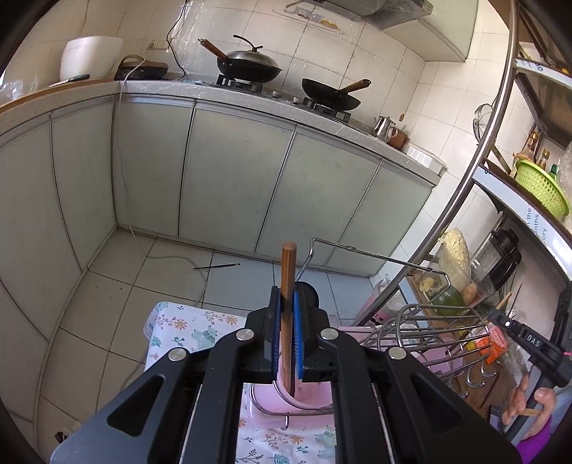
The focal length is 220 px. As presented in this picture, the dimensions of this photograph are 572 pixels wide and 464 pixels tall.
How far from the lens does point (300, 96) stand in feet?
3.668

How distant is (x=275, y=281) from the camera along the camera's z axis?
108.8 cm

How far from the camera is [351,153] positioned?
81.4 centimetres

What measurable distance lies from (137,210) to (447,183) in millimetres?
1505

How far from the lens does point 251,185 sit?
2.848 feet

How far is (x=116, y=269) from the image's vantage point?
773 millimetres

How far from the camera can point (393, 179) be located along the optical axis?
35.31 inches

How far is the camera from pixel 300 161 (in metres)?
0.825

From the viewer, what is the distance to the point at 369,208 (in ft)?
3.226

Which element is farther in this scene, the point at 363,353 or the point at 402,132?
the point at 402,132

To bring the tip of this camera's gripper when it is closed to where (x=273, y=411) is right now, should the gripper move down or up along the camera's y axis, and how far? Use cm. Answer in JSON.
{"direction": "down", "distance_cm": 16.5}

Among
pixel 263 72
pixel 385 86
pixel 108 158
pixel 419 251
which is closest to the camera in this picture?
pixel 419 251

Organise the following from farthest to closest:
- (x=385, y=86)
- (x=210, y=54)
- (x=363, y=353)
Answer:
(x=385, y=86)
(x=210, y=54)
(x=363, y=353)

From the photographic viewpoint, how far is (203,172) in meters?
0.809

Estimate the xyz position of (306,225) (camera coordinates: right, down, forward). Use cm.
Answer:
(9.3, -4.6, 101.8)

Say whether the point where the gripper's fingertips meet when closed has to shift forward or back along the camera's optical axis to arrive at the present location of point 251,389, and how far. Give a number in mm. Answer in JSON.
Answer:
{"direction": "forward", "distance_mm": 79}

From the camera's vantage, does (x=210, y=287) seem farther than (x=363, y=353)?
Yes

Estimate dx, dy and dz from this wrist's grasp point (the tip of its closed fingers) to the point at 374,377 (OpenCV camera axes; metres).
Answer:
(0.033, 0.017, -0.066)

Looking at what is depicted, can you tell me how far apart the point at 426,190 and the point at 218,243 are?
42.57 inches

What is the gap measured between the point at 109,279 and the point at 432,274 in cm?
121.3

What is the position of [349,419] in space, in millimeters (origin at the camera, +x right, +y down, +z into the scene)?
(16, 48, 41)

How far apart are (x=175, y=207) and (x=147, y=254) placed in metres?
0.284

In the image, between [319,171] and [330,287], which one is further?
[330,287]

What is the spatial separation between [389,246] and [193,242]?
1.047 metres

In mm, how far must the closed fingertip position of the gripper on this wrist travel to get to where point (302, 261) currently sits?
1047

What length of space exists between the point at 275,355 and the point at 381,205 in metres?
1.033

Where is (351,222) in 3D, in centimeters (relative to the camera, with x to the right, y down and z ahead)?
(31.2, -6.1, 102.6)
